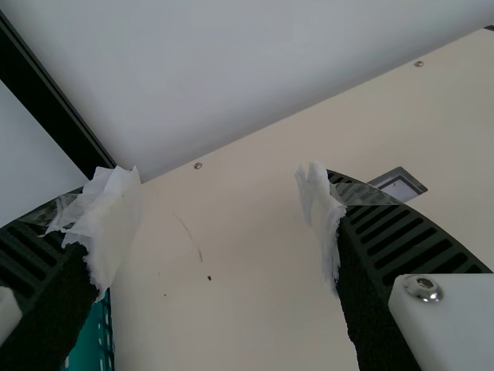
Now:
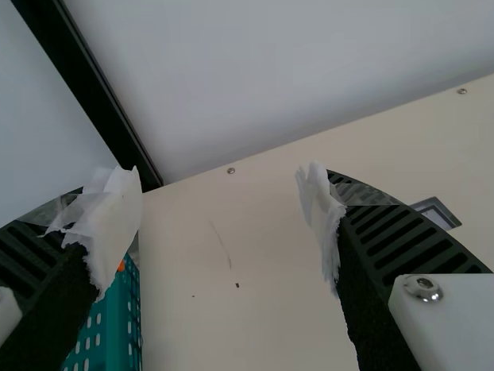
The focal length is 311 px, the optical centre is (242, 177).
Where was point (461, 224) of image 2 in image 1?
[427, 190]
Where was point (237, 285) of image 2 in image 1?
[209, 277]
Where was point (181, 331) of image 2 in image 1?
[154, 332]
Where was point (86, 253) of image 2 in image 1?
on the gripper
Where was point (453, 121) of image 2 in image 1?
[412, 94]
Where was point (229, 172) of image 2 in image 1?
[196, 168]
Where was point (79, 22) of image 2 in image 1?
[18, 23]
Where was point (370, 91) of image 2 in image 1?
[331, 73]
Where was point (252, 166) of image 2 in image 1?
[219, 158]
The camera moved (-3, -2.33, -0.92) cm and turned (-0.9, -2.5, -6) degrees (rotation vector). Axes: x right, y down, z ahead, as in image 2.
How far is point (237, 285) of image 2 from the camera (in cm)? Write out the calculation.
In image 1: (209, 277)
Lens distortion: small
Corrected for the turn = (209, 277) rotated by (0.9, 2.5, 6) degrees = (213, 268)
Shift in x = 213 − 237 = -24 px
Pixels from centre = 213 − 242 = -29 px
Depth = (focal length × move right − pixels from centre × move ahead) / shift = (311 × (-3) − (-29) × (-0.92)) / (-24) = (-933 − 26.68) / (-24) = -959.68 / (-24) = 40.0 cm
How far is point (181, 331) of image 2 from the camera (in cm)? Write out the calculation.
In image 1: (154, 332)
Lens distortion: small
Corrected for the turn = (154, 332) rotated by (0.9, 2.5, 6) degrees = (154, 315)
Shift in x = 154 − 181 = -27 px
Pixels from centre = 154 − 242 = -88 px
Depth = (focal length × move right − pixels from centre × move ahead) / shift = (311 × (-3) − (-88) × (-0.92)) / (-27) = (-933 − 80.96) / (-27) = -1013.96 / (-27) = 37.6 cm
